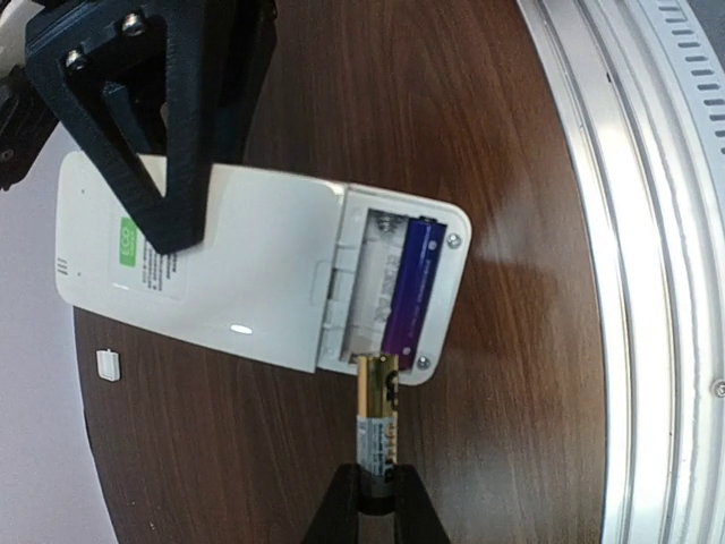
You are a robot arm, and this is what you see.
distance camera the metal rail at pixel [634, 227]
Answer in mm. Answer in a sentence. The distance between the lens and the metal rail at pixel [634, 227] is 184 mm.
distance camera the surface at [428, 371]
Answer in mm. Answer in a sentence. The distance between the lens and the surface at [428, 371] is 110 mm.
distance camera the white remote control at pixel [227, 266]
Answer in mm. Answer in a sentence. The distance between the lens and the white remote control at pixel [227, 266] is 99 mm.
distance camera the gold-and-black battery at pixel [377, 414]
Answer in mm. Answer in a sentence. The distance between the lens and the gold-and-black battery at pixel [377, 414] is 89 mm.
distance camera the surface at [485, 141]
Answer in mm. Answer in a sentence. The distance between the lens and the surface at [485, 141] is 225 mm.
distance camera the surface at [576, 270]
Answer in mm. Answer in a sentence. The distance between the lens and the surface at [576, 270] is 200 mm.
